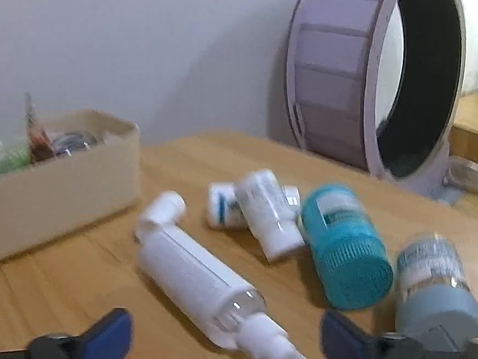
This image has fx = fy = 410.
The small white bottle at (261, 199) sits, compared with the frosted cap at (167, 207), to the right in the photo.
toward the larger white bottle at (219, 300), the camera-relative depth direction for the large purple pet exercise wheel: closer
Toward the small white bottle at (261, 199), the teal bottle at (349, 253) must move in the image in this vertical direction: up.
